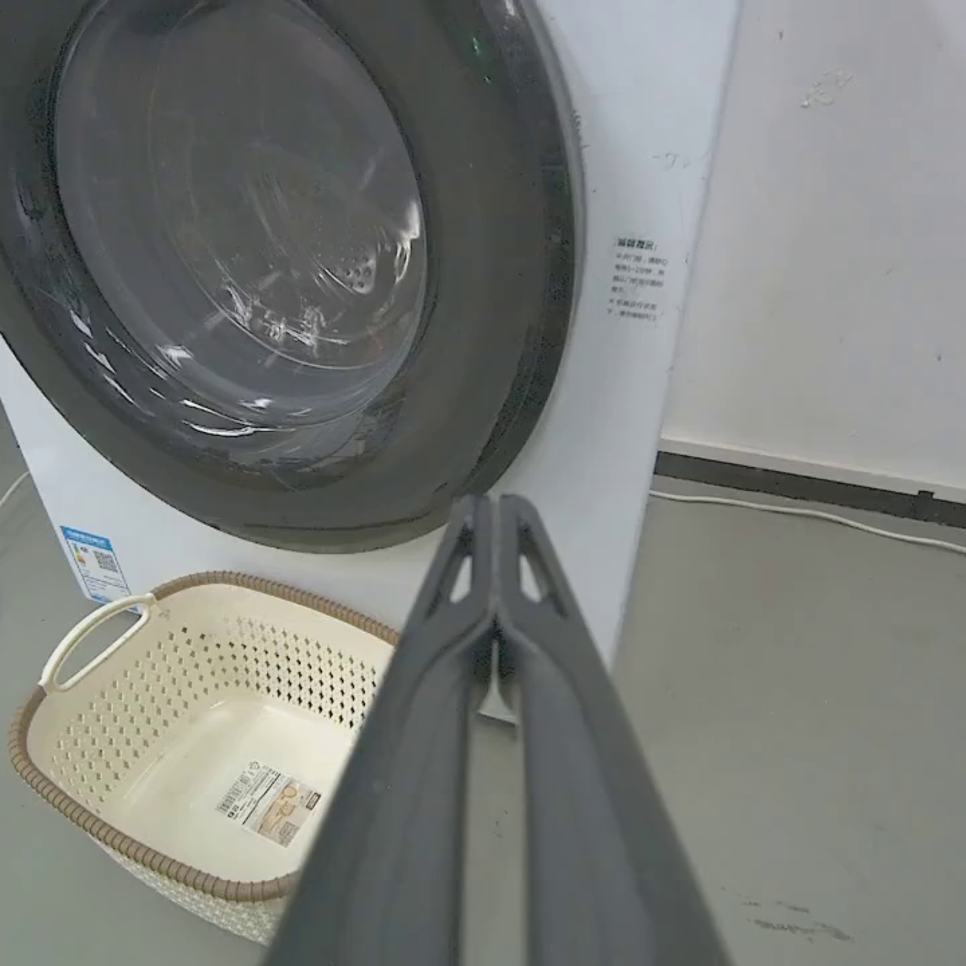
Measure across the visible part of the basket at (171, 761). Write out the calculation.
Real size: about 26.6 cm
Edges: (125, 869), (252, 577)
Size in the image = sqrt((252 - 125)^2 + (869 - 577)^2) = 318 px
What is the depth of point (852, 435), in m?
0.941
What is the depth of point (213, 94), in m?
0.437
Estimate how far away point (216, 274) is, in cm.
52.0
